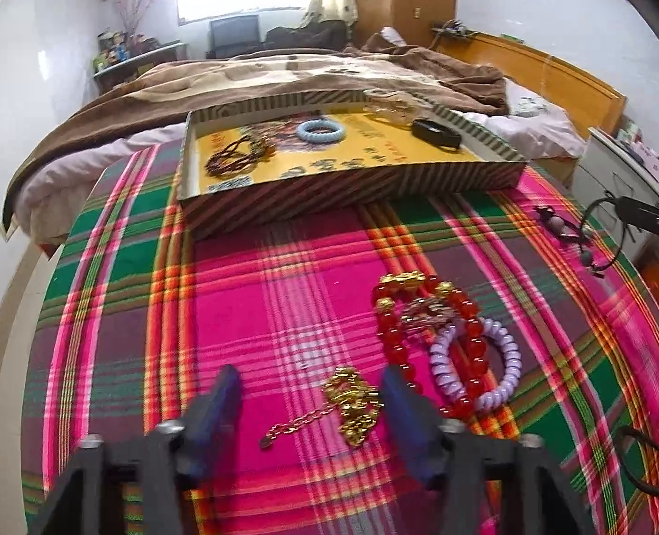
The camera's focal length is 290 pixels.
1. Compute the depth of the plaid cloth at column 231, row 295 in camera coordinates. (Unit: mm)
151
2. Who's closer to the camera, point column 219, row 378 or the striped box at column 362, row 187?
point column 219, row 378
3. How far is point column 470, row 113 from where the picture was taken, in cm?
69.7
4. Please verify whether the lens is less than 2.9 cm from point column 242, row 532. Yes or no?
No
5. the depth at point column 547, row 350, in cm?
13.3
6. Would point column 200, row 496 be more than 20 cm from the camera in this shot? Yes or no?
No
